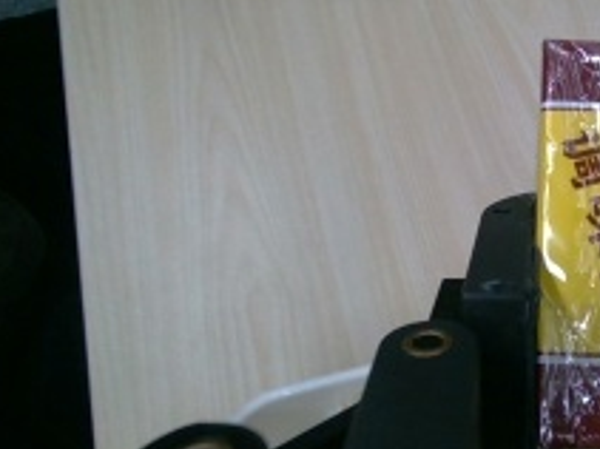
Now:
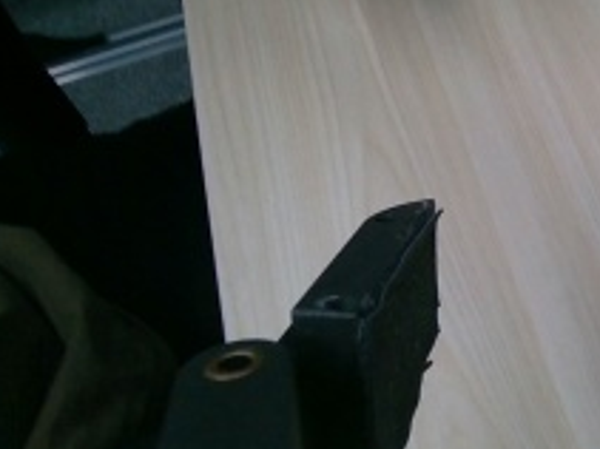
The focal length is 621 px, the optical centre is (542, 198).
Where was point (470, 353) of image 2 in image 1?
[265, 211]
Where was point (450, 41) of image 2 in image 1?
out of view
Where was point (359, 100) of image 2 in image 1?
[203, 18]
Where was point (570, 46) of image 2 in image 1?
out of view
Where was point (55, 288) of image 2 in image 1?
out of view
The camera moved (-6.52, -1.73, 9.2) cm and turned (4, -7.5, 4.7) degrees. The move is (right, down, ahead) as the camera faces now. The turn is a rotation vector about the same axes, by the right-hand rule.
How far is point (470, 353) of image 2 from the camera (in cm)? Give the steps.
In image 1: (265, 211)
Lens distortion: small
Without the rotation = (265, 211) rotated by (-4, 7.5, -4.7) degrees = (360, 271)
Parallax in x = 360 - 470 = -110 px
Pixels from centre = 360 - 542 = -182 px
Depth = (focal length · move right - pixels from centre · move ahead) / parallax = (621 · (-6.52) - (-182) · 9.2) / (-110) = (-4048.92 - (-1674.4)) / (-110) = -2374.52 / (-110) = 21.6 cm
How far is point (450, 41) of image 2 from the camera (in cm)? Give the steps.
In image 1: out of view, so can't triangulate
Depth by eye ≈ 27.9 cm
